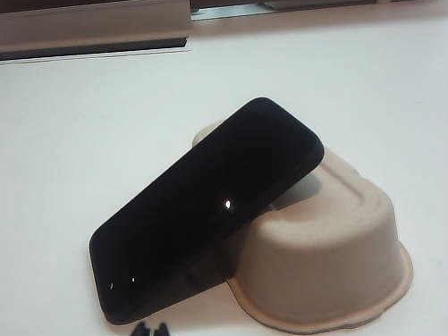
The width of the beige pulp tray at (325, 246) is 0.102 m.
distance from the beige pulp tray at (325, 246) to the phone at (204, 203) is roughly 0.074 m
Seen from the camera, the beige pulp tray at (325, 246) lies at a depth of 0.213 m.
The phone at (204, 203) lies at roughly 0.247 m from the camera.
